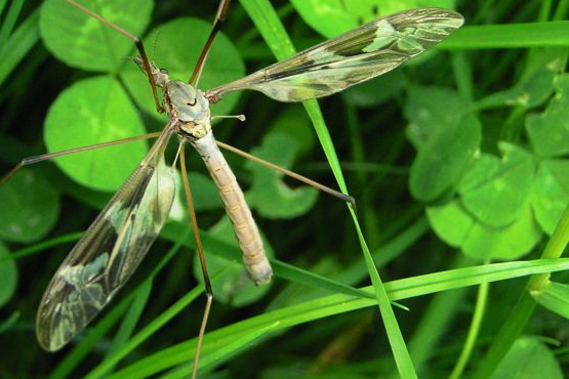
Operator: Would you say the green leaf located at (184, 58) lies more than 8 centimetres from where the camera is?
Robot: Yes
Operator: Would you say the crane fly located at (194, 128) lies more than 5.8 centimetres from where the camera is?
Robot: Yes
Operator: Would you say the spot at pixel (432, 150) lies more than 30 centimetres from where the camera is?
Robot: No
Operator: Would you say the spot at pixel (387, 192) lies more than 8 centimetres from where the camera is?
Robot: Yes
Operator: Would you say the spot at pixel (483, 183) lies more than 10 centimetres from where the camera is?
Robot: Yes
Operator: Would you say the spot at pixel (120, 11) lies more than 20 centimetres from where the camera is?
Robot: No
